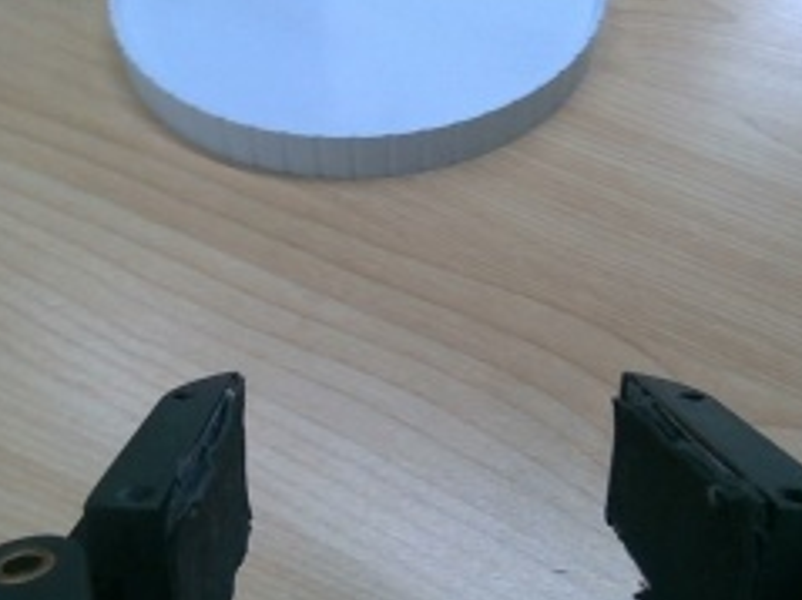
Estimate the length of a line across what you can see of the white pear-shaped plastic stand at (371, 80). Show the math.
Actual span ~ 14.2 cm
Edges: (132, 80), (578, 80)
Span in pixels = 578 - 132 = 446 px
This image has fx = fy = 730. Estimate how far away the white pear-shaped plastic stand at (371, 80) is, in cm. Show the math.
Distance from the camera = focal length * actual span / span in pixels = 730 * 14.2 / 446 = 23.2 cm
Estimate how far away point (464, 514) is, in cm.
16.7
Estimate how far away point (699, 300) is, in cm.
19.5
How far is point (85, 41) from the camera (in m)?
0.257
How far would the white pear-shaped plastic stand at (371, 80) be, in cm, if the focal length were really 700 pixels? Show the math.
Distance from the camera = focal length * actual span / span in pixels = 700 * 14.2 / 446 = 22.3 cm
